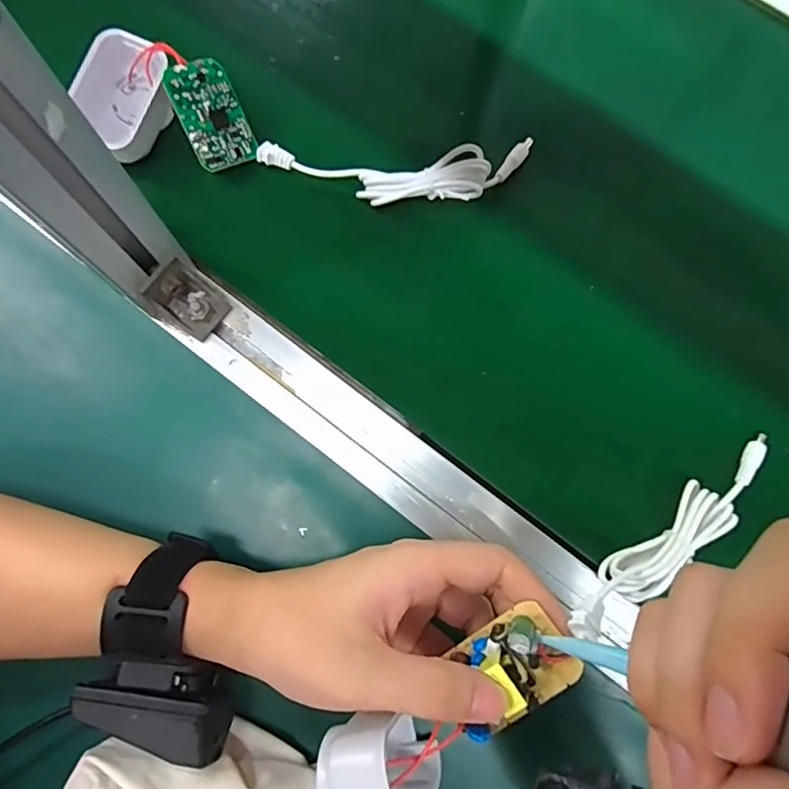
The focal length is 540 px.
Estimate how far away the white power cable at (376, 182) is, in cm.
33.7
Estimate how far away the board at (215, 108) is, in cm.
32.9
